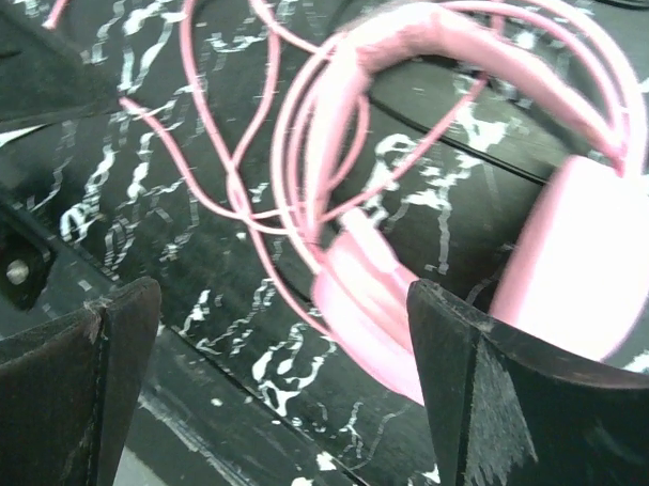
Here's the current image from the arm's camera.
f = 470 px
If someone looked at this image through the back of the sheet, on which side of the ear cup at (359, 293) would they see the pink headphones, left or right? Left
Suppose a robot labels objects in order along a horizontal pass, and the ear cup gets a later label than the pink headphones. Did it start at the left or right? Right
